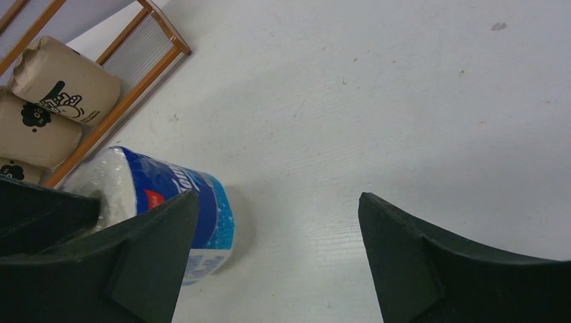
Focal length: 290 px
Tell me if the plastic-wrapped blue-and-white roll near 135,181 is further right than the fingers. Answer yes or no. No
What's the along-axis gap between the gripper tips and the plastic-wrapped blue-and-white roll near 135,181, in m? Roughly 0.037 meters.
